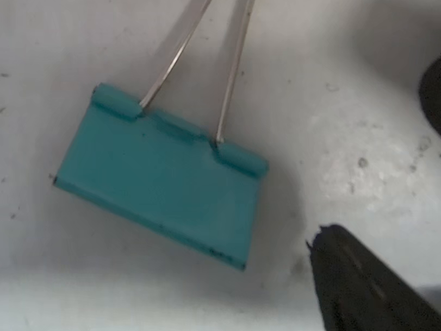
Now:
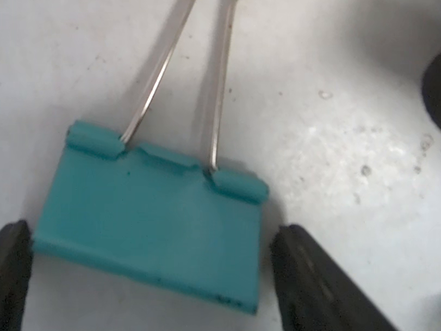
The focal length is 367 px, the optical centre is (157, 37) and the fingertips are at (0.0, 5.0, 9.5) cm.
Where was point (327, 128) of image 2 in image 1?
[329, 119]
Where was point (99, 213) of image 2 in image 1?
[116, 161]
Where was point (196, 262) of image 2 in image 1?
[196, 219]
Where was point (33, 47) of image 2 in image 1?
[70, 13]
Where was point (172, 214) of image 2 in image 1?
[179, 176]
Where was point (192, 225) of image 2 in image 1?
[196, 187]
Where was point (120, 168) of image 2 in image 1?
[137, 129]
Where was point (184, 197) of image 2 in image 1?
[191, 162]
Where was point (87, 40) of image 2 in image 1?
[118, 13]
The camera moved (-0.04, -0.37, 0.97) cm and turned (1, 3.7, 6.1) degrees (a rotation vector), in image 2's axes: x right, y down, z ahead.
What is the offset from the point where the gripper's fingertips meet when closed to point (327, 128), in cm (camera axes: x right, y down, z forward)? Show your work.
In image 1: (329, 119)
Lens distortion: small
With the camera's turn undone = (329, 119) rotated by (-1, -3.7, -6.1) degrees = (309, 106)
Disparity in y = 106 - 128 = -22 px
Pixels from centre = 106 - 37 = 69 px
Depth = (focal length · move down - pixels from centre · move ahead) / disparity = (367 · (-0.37) - 69 · 0.97) / (-22) = (-135.79 - 66.93) / (-22) = -202.72 / (-22) = 9.2 cm
Right of the camera = (x - centre x) · depth / focal length = (327 - 157) · 9.2 / 367 = 4.3 cm
Down from the camera = (y - centre y) · depth / focal length = (128 - 37) · 9.2 / 367 = 2.3 cm
Offset = (right, down, depth) - fingertips = (4.3, 2.3, 9.2) - (0.0, 5.0, 9.5) = (4.3, -2.7, -0.3) cm
Would the fingertips close on that exact spot? no
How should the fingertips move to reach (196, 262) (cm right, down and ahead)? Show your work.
In image 1: (196, 219)
Lens distortion: small
With the camera's turn undone = (196, 219) rotated by (-1, -3.7, -6.1) degrees = (192, 222)
Disparity in y = 222 - 262 = -40 px
Pixels from centre = 222 - 37 = 185 px
Depth = (focal length · move down - pixels from centre · move ahead) / disparity = (367 · (-0.37) - 185 · 0.97) / (-40) = (-135.79 - 179.45) / (-40) = -315.24 / (-40) = 7.9 cm
Right of the camera ≈ 0.8 cm
Down from the camera ≈ 4.5 cm
Offset = (right, down, depth) - fingertips = (0.8, 4.5, 7.9) - (0.0, 5.0, 9.5) = (0.8, -0.5, -1.6) cm
Would the fingertips close on that exact spot? maybe
